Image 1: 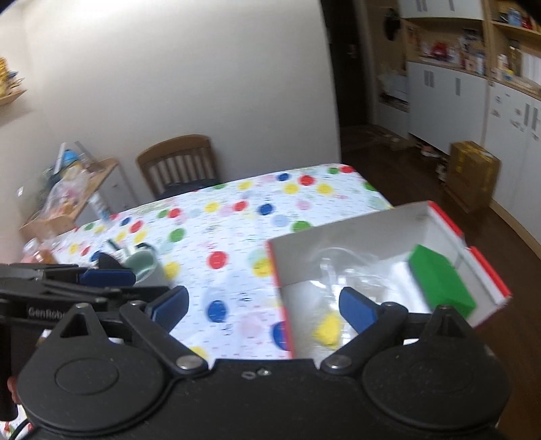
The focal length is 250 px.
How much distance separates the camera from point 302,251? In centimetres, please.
36.5 cm.
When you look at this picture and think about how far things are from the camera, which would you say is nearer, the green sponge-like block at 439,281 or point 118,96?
The green sponge-like block at 439,281.
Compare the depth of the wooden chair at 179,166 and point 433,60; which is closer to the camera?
The wooden chair at 179,166.
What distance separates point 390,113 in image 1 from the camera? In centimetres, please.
239.8 cm.
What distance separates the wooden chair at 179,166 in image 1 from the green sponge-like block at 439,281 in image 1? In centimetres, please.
134.2 cm.
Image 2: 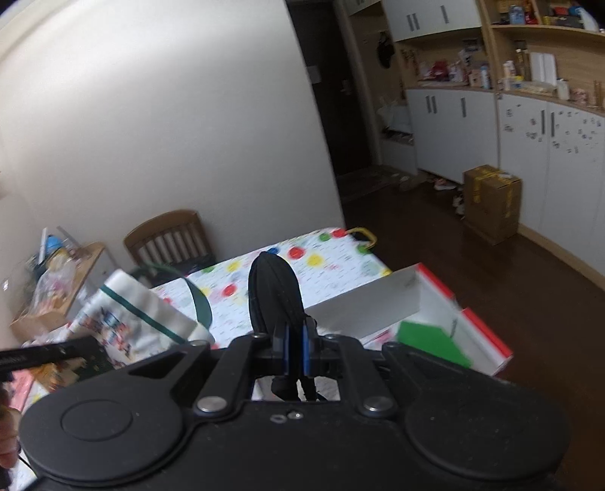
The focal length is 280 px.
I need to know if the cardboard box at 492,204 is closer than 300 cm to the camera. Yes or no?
Yes.
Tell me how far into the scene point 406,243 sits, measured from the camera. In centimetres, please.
183.0 cm.
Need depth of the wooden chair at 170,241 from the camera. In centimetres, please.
133.3 cm.
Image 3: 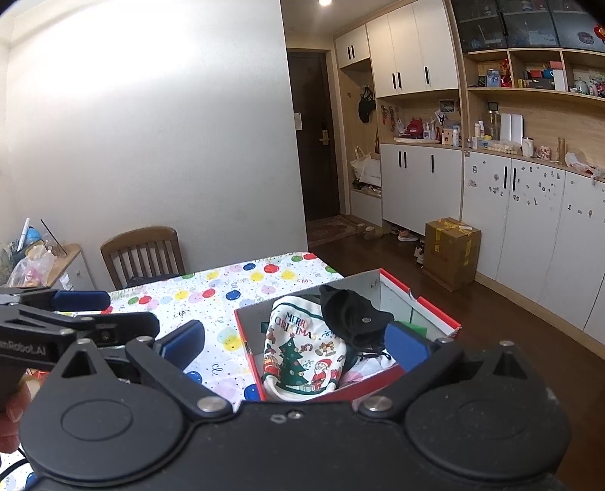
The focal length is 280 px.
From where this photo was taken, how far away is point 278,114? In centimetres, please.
134.1 cm.
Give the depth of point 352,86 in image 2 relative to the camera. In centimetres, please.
263.3 cm.
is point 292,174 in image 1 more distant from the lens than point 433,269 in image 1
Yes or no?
Yes.
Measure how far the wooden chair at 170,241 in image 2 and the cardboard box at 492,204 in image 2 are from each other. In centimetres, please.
188.0 cm.
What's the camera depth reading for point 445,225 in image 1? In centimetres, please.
30.7 cm.
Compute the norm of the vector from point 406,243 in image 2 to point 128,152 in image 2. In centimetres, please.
176.2 cm.
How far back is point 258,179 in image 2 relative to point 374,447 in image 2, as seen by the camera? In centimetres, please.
129.4 cm.
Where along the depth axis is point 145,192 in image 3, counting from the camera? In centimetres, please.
122.2 cm.
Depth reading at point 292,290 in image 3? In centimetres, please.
67.1 cm.
